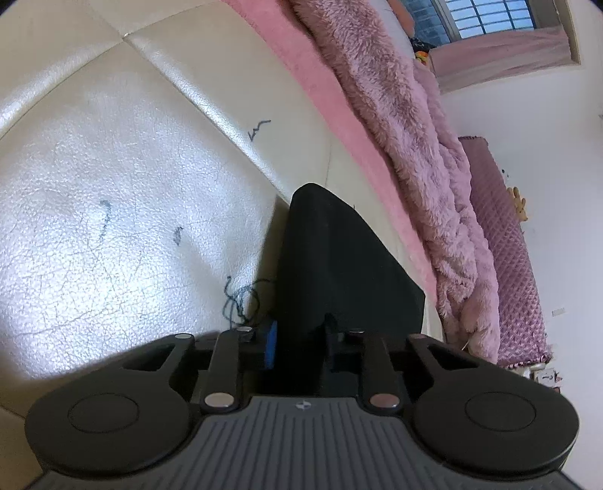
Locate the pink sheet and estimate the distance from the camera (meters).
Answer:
(339, 113), 0.322 meters

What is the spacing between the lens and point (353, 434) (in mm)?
49

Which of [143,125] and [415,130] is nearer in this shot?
[143,125]

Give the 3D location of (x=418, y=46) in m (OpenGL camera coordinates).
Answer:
(0.955, 1.688, -1.701)

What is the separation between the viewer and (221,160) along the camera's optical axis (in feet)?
0.488

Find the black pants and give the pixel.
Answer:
(339, 271)

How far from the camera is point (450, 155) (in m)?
1.144

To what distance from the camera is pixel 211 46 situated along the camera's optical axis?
0.156m

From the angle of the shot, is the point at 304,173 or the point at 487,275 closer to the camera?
the point at 304,173

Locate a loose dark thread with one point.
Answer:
[241,298]

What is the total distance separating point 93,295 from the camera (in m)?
0.081

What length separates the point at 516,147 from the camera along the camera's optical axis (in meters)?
1.836

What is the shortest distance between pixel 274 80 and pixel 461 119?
2449 millimetres

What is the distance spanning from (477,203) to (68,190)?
2.137 m

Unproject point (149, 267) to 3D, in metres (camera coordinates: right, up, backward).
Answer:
(-0.063, -0.006, -0.103)

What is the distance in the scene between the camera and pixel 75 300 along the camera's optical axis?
0.244 ft

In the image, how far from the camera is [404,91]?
330 millimetres

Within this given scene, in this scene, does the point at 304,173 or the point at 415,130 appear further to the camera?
the point at 415,130

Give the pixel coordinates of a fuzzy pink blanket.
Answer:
[415,151]

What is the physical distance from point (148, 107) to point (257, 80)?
114 mm

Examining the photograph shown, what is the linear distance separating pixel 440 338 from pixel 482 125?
2231mm
